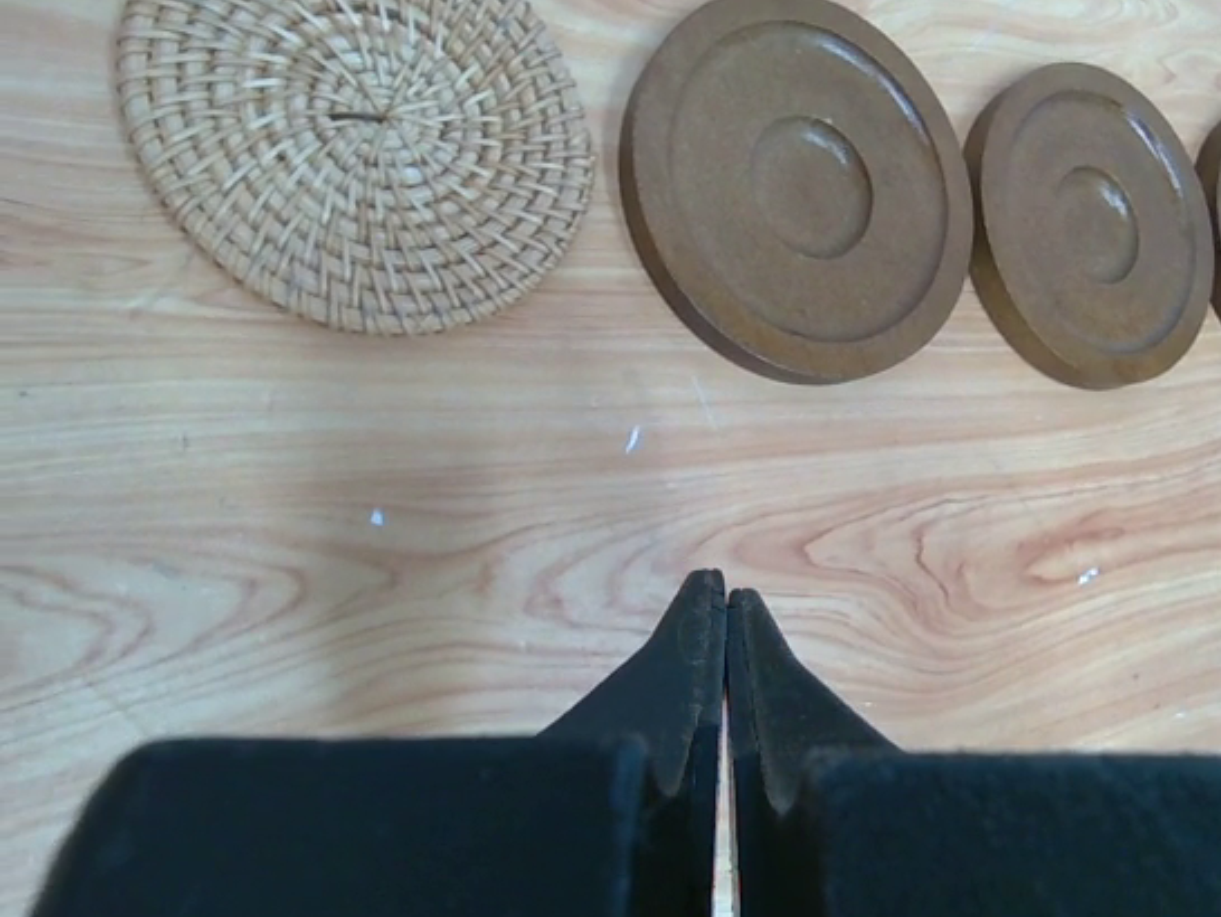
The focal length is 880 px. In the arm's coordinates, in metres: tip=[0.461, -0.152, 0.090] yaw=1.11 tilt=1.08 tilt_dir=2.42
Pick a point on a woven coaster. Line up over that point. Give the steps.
Woven coaster: at (354, 121)
Where the gripper would land: (595, 606)
Gap right in the picture ≈ -0.065 m
Gap up in the picture ≈ 0.105 m
Picture right, in the arm's axes = (cos(yaw), sin(yaw)) = (cos(1.11), sin(1.11)) = (0.445, 0.896)
Picture up, in the arm's axes = (-sin(yaw), cos(yaw)) = (-0.896, 0.445)
Move = gap right · picture right + gap up · picture up = -0.065 · (0.445, 0.896) + 0.105 · (-0.896, 0.445) = (-0.123, -0.012) m
New position = tip + move = (0.461, -0.152) + (-0.123, -0.012) = (0.338, -0.164) m
Distance to move = √((-0.123)² + (-0.012)²) = 0.124 m
Lined up before the move (within 0.02 m)? 0.124 ≥ 0.02, so no
